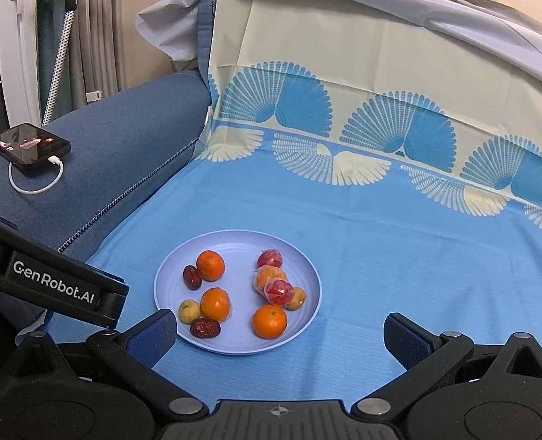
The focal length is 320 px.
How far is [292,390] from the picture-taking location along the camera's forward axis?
28.0 centimetres

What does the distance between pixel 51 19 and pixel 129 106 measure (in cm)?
58.5

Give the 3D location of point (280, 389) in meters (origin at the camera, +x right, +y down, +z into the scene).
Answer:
(0.008, 0.164, 0.280)

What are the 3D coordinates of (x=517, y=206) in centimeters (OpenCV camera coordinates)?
(56.9, -4.0, 57.9)

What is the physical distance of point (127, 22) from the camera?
0.90 meters

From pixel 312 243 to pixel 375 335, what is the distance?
0.18 meters

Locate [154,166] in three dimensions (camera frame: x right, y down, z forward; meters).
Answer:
(-0.214, -0.100, 0.555)

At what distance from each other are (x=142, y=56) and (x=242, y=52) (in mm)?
516

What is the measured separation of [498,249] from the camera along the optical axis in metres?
0.47

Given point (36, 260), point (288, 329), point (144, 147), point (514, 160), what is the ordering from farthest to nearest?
point (514, 160) → point (144, 147) → point (288, 329) → point (36, 260)

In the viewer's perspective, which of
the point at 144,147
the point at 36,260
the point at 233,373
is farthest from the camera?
the point at 144,147

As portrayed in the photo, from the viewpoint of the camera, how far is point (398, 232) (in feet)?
1.65

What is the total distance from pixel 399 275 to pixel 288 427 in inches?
16.26

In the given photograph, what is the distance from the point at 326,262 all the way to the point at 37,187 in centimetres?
39.9

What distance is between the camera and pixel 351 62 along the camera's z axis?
0.63 metres

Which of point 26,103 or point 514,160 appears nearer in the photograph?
point 514,160

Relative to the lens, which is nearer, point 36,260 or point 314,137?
point 36,260

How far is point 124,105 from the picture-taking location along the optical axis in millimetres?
524

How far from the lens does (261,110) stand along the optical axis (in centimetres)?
71.6

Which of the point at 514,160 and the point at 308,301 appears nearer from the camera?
the point at 308,301

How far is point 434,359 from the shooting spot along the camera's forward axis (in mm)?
71

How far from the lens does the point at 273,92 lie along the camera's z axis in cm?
69.5

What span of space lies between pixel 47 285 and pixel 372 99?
69.5 cm
